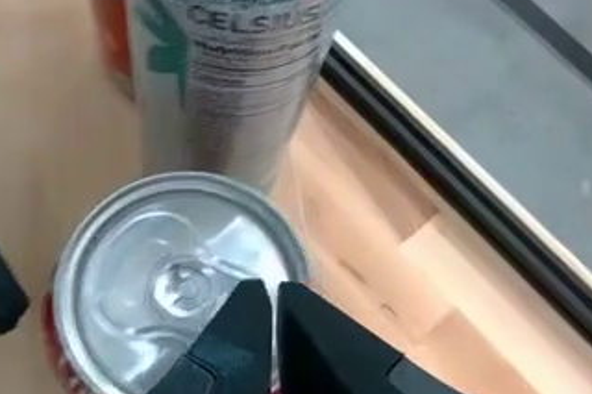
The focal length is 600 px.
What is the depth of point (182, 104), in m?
0.16
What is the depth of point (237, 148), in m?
0.18
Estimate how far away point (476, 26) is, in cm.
158.0
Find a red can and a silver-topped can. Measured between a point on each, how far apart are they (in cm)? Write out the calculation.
Red can: at (110, 2), depth ≈ 21.7 cm
Silver-topped can: at (187, 233), depth ≈ 12.9 cm
Offset in the image plane ≈ 8.7 cm
Depth offset = 21.7 - 12.9 = 8.8 cm
Total distance = √(offset in the image plane² + depth offset²) = √(8.7² + 8.8²) = 12.4 cm
